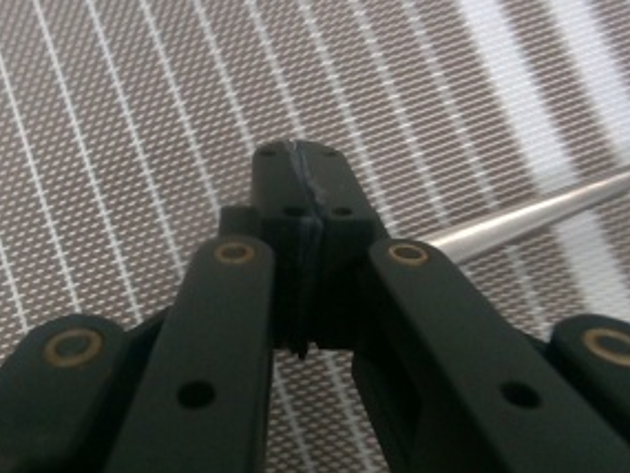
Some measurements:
Between the metal utensil at (569, 195) and pixel (257, 40), how far is it? No need to be exact.
Answer: 3 inches
Between pixel (463, 463) and pixel (485, 23), how far is it? No need to be exact.
Answer: 4 inches
Between pixel (60, 54) and pixel (449, 248), how far is it? No need to be exact.
Answer: 4 inches
Between pixel (429, 339) and pixel (231, 127), how far is it? No need to be exact.
Answer: 3 inches
